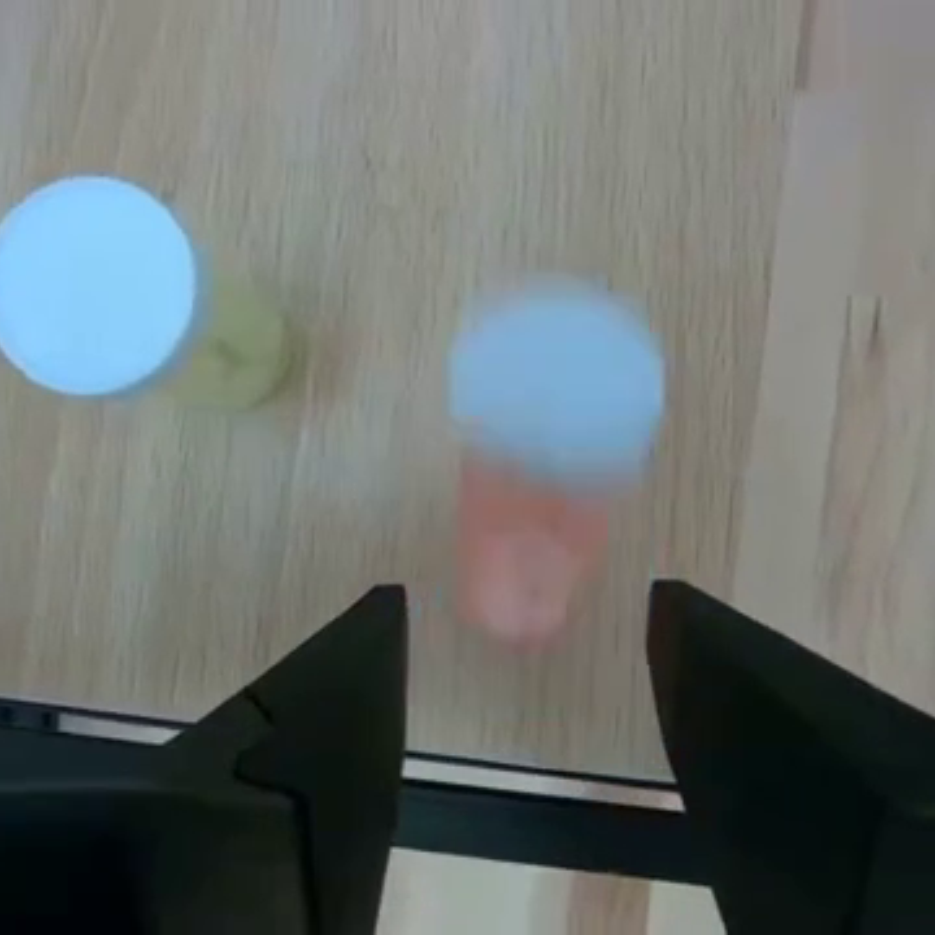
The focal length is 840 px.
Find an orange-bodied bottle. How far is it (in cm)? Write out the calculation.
Position in the image: (528, 494)
Edges: (557, 281), (557, 632)
Span in pixels = 632 - 281 = 351 px
Actual span ≈ 6.6 cm
Distance = focal length × actual span / span in pixels = 840 × 6.6 / 351 = 15.8 cm
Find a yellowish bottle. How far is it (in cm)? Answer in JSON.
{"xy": [131, 299], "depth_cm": 10.0}
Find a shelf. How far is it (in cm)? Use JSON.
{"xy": [338, 312], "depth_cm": 16.0}
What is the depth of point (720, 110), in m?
0.16
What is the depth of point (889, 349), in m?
0.30
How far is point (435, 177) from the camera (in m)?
0.16
